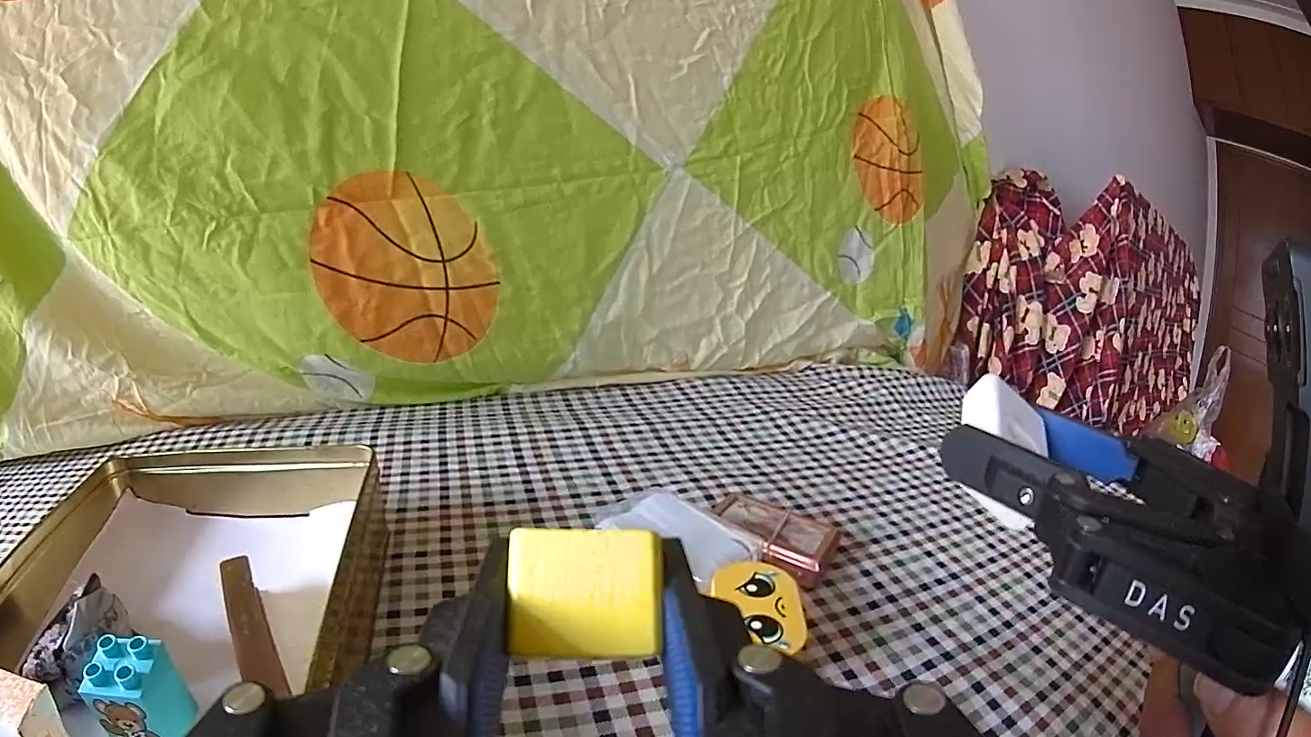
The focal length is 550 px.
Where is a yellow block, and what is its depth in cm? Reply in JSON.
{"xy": [581, 590], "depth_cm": 10.0}
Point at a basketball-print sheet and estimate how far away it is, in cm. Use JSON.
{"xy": [261, 105], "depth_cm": 31.8}
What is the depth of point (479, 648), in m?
0.08
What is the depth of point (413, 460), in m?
0.39
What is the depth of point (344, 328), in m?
0.41
